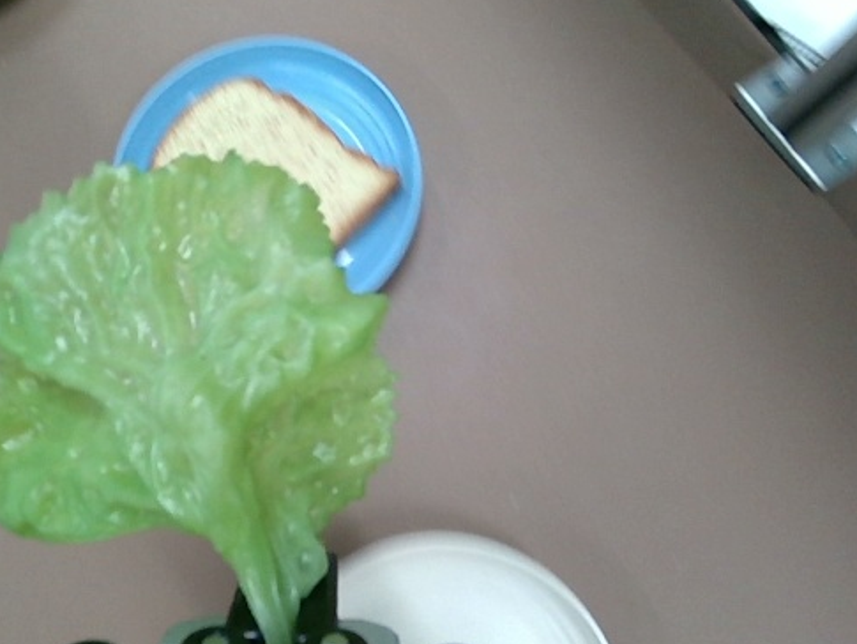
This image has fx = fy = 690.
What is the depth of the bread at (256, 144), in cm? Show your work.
Physical size ≈ 13.9 cm
Edge pixels: (183, 113), (384, 200)
Size in pixels = sqrt((384 - 183)^2 + (200 - 113)^2) = 219 px
Distance = focal length * physical size / size in pixels = 690 * 13.9 / 219 = 43.8 cm
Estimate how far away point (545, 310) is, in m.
0.43
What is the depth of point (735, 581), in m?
0.40
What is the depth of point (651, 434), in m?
0.41
